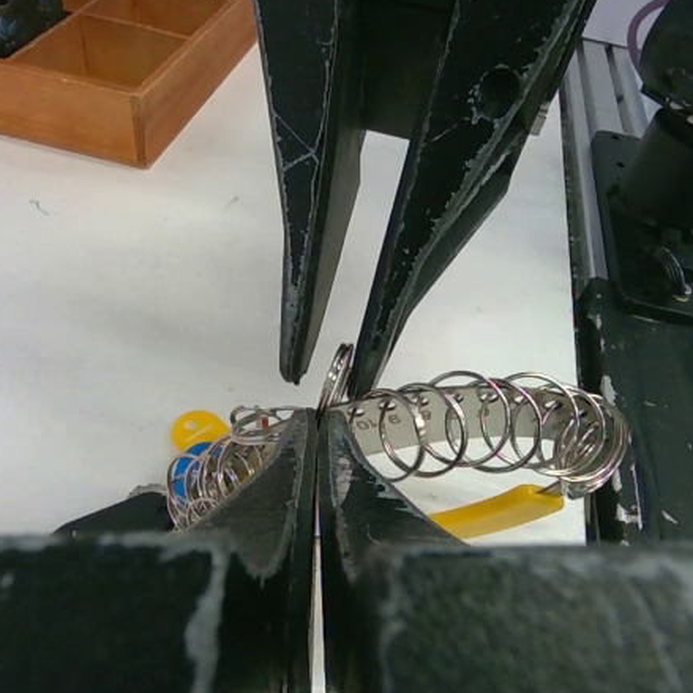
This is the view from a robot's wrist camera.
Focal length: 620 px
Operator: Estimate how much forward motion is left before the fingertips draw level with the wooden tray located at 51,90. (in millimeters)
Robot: 264 mm.
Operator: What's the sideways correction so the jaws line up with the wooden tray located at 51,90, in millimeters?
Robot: About 158 mm left, I think.
